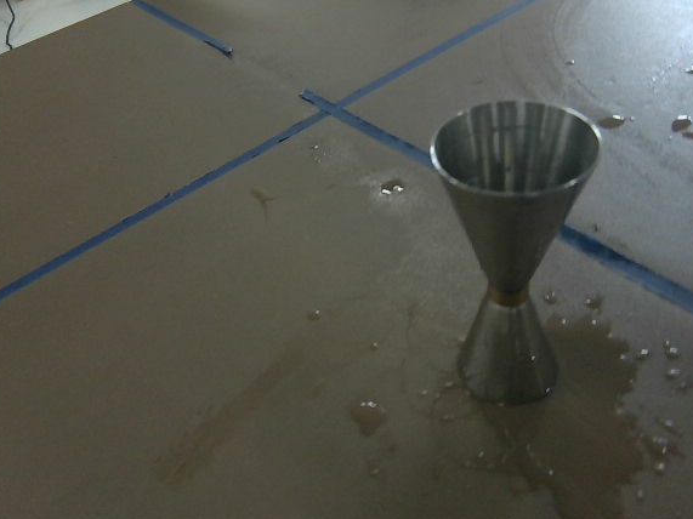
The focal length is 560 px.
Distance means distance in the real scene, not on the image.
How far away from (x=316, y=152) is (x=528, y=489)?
0.25 m

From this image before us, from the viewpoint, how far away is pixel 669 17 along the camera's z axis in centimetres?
42.4

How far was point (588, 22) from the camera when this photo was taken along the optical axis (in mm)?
439

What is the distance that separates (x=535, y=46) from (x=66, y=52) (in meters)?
0.46

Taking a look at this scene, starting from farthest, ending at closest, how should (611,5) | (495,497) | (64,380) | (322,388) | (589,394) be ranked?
(611,5) → (64,380) → (322,388) → (589,394) → (495,497)

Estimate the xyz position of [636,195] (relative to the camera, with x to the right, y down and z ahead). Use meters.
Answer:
(0.155, -0.034, 0.298)

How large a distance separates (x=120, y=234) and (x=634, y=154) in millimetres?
312

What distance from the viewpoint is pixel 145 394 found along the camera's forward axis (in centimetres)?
26.7

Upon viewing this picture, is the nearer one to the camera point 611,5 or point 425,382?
point 425,382

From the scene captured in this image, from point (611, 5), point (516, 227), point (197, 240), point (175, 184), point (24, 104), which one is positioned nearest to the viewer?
point (516, 227)

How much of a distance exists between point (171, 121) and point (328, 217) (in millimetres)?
189

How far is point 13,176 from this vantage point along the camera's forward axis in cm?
42.8

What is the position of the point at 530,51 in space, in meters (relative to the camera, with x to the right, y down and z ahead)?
(0.140, -0.158, 0.423)

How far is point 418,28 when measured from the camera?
0.48 m

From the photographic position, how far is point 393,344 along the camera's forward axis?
0.26 metres

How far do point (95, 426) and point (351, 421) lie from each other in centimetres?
11.9

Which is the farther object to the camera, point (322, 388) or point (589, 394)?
point (322, 388)

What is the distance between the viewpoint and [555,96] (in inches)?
14.82

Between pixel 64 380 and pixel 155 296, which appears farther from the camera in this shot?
pixel 155 296

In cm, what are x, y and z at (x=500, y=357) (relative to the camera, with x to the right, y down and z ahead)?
(6.2, 3.9, 22.6)

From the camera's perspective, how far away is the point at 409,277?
288 mm

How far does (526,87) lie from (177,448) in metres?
0.32

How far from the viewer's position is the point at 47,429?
10.40 inches
